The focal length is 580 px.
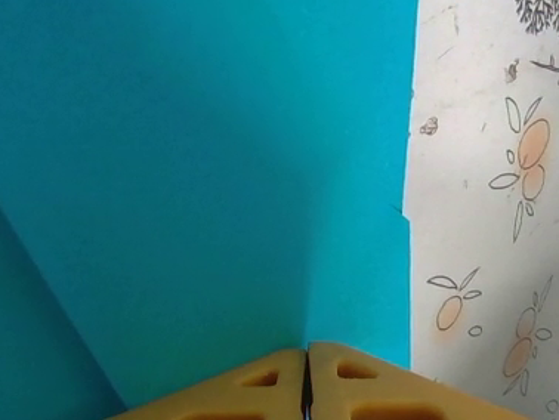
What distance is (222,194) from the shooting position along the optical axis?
0.075 m

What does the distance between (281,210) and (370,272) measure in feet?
0.085

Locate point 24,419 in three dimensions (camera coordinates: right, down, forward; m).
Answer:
(-0.029, 0.024, 0.070)

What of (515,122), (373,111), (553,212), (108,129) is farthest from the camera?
(553,212)

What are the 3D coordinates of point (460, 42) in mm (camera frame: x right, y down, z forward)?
(33, -30, 101)

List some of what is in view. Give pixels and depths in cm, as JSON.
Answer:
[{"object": "paper", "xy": [124, 98], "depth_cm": 6.3}]

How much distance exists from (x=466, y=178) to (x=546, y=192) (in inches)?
1.41

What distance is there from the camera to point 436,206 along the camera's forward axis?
0.112 meters

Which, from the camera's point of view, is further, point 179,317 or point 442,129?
point 442,129

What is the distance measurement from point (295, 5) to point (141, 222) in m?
0.033

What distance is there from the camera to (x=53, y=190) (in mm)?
62

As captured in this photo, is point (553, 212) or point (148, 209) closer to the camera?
point (148, 209)

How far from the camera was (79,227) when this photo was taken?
0.065 m

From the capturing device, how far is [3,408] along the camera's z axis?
68 millimetres

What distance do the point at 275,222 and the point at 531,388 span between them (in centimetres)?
12.4

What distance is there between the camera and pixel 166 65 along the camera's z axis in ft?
0.211

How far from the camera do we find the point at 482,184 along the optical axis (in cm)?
12.0

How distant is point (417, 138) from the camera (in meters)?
0.102
